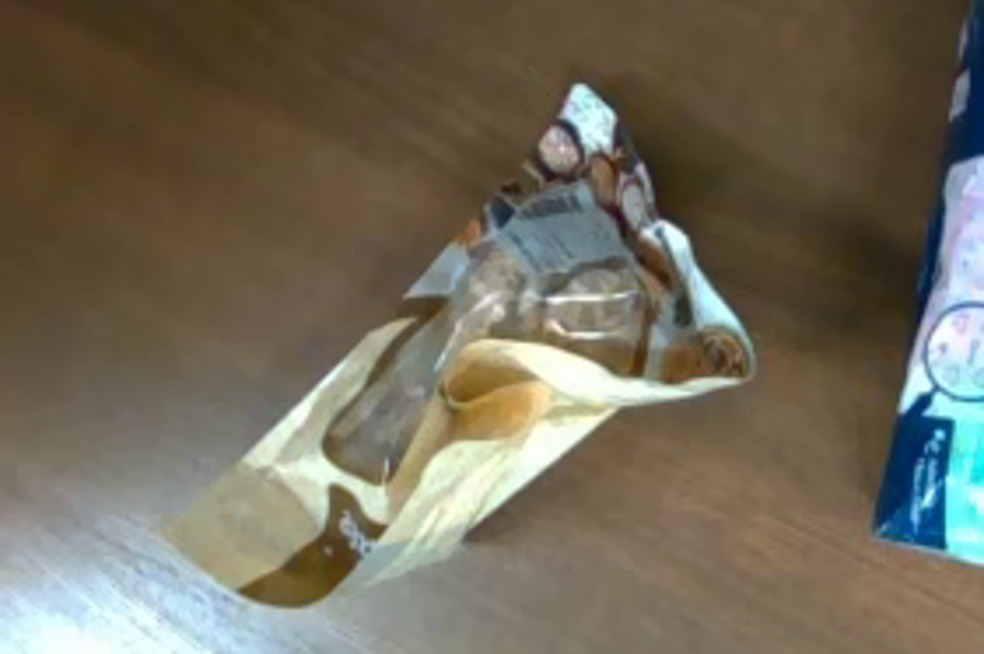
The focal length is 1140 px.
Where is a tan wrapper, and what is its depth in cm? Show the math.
Position in the image: (565, 327)
Endpoints: (324, 595), (669, 223)
Apparent size = sqrt((669 - 324)**2 + (595 - 223)**2) = 507 px
Real size ~ 16.7 cm
Depth = focal length * real size / apparent size = 1140 * 16.7 / 507 = 37.6 cm
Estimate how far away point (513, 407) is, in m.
0.384
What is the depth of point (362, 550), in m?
0.376
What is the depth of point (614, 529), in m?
0.407
